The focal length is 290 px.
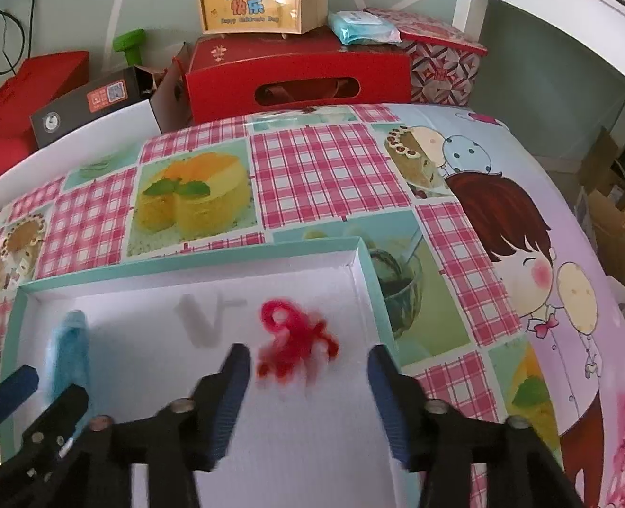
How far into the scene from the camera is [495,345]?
0.163 metres

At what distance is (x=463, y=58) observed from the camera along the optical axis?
1.301 feet

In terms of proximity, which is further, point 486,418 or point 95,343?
point 95,343

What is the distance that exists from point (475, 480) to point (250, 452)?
5.47 inches

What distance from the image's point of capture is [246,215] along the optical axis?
22.3cm

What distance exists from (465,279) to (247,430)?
177mm

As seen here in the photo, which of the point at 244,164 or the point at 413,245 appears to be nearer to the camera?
the point at 413,245

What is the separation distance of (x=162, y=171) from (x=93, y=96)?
0.190 m

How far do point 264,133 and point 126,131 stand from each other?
201 millimetres

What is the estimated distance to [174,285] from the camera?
0.186 m

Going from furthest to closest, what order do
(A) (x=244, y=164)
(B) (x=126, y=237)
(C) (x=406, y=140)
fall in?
1. (C) (x=406, y=140)
2. (A) (x=244, y=164)
3. (B) (x=126, y=237)

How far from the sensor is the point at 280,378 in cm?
15.5

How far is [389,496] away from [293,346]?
10.8 cm

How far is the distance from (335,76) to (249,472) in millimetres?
446

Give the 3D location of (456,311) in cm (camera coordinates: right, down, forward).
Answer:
(9.9, 3.8, 18.0)

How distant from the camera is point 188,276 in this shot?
7.18 inches

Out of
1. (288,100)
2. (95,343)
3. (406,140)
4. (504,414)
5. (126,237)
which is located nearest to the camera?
(504,414)

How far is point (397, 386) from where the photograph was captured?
87 mm

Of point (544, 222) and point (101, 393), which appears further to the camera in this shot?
point (544, 222)

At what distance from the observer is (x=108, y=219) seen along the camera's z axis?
8.82 inches

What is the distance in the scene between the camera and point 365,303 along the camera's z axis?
0.565 feet

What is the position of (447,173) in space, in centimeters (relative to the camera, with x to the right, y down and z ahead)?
(12.9, -7.8, 25.1)

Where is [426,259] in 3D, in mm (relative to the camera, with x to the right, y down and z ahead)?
(84, 3, 203)
